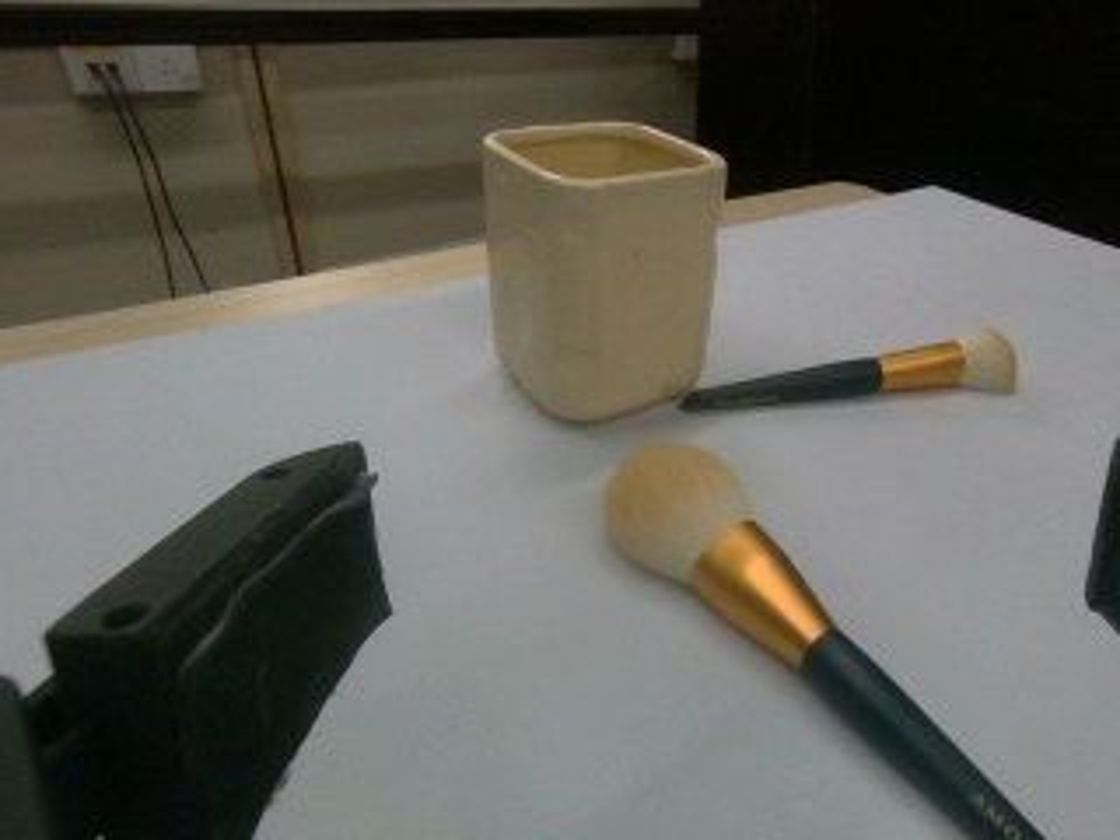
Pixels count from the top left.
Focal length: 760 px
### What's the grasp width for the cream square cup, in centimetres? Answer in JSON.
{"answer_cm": 9.3}

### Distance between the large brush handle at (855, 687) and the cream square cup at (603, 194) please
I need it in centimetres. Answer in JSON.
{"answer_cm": 18.3}

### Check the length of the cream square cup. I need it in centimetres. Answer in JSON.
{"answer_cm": 13.4}

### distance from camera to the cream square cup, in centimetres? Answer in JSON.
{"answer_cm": 27.2}

